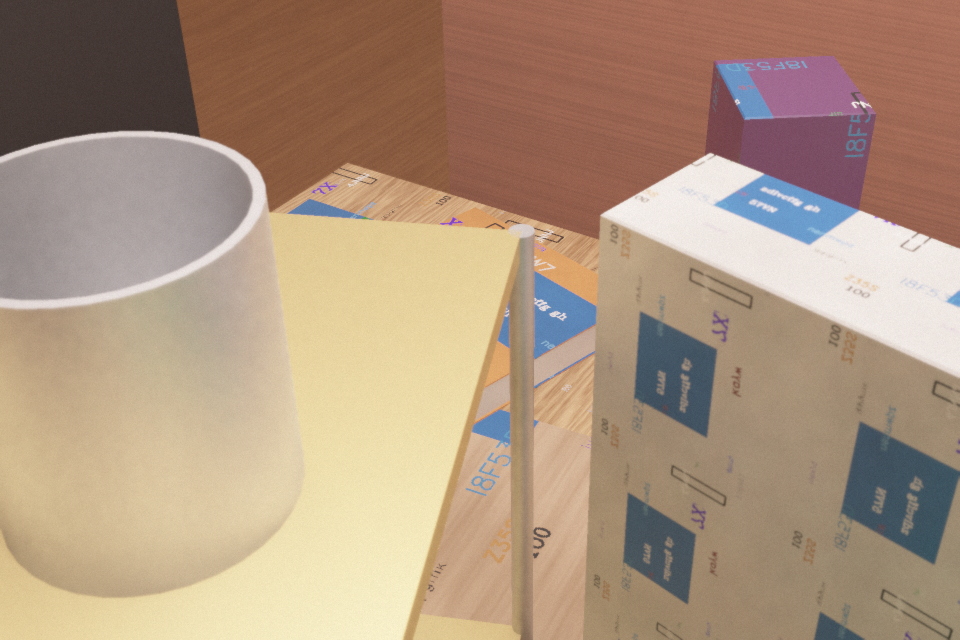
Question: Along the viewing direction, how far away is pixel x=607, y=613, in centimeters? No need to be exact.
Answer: Approximately 44 cm

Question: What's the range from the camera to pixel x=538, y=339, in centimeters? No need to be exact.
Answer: Approximately 75 cm

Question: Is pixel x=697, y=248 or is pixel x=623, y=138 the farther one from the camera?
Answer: Pixel x=623, y=138

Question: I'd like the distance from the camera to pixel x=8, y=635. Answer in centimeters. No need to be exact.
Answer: Approximately 30 cm

